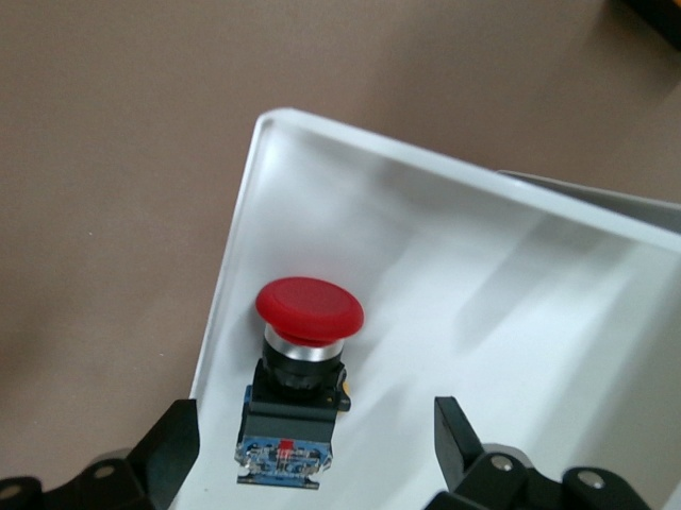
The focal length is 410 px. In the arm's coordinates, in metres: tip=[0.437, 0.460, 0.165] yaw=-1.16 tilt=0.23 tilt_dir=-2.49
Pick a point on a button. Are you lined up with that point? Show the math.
Button: pixel (298, 372)
Going straight down, the gripper lands at: (315, 365)
Offset right in the image ≈ -0.008 m
Offset up in the image ≈ -0.003 m
Image right, in the arm's axes = (cos(yaw), sin(yaw)) = (cos(-1.16), sin(-1.16)) = (0.399, -0.917)
Image up, in the arm's axes = (-sin(yaw), cos(yaw)) = (0.917, 0.399)
Move = offset right × image right + offset up × image up = -0.008 × (0.399, -0.917) + (-0.003) × (0.917, 0.399) = (-0.006, 0.006) m
New position = tip + move = (0.437, 0.460) + (-0.006, 0.006) = (0.431, 0.466) m
Distance to move = √((-0.006)² + 0.006²) = 0.008 m
Lined up (within 0.02 m)? 0.008 < 0.02, so yes
